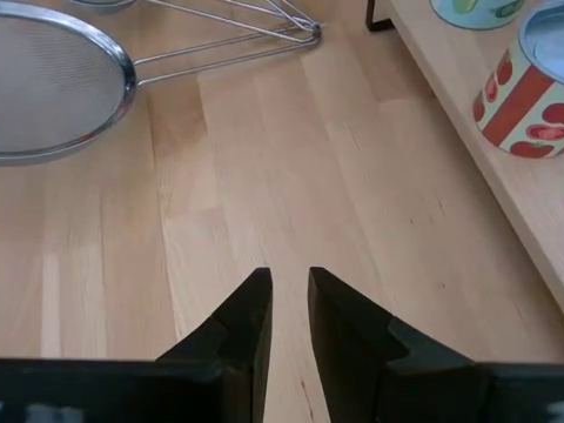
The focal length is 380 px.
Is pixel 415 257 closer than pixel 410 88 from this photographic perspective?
Yes

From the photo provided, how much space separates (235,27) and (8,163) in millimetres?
233

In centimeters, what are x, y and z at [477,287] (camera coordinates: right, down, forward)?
(12.4, 4.8, 25.1)

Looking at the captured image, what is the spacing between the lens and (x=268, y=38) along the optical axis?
1.155ft

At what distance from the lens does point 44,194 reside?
0.292m

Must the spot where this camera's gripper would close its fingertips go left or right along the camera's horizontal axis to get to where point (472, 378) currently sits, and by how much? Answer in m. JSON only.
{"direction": "right", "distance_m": 0.018}

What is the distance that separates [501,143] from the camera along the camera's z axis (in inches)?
9.38

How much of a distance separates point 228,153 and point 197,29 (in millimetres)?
146

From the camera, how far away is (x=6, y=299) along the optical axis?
0.256 meters

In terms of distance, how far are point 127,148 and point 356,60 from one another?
0.690ft

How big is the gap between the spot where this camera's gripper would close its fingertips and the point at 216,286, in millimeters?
156

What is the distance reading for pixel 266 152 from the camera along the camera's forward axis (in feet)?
0.986

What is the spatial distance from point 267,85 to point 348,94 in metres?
0.069

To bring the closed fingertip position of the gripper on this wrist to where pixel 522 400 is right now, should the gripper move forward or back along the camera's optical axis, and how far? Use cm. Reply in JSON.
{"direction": "back", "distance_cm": 7.3}

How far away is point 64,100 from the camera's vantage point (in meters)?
0.298

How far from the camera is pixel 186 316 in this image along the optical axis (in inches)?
9.77

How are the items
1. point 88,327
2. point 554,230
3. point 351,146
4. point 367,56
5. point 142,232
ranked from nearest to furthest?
1. point 554,230
2. point 88,327
3. point 142,232
4. point 351,146
5. point 367,56

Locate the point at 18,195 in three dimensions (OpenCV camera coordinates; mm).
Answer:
(-215, -13, 292)

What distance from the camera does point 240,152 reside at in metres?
0.301

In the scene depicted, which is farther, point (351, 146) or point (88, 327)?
point (351, 146)

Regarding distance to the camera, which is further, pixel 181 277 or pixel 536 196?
pixel 181 277

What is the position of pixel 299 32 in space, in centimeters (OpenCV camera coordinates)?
(1.5, -16.5, 35.3)

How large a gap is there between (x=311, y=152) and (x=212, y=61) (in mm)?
133

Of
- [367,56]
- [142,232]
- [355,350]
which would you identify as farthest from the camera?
[367,56]

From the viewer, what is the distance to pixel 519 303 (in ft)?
0.805

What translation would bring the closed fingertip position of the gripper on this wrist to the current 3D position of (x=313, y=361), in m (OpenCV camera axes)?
(0.017, 0.072, 0.125)

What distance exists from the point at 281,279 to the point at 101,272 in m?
0.129
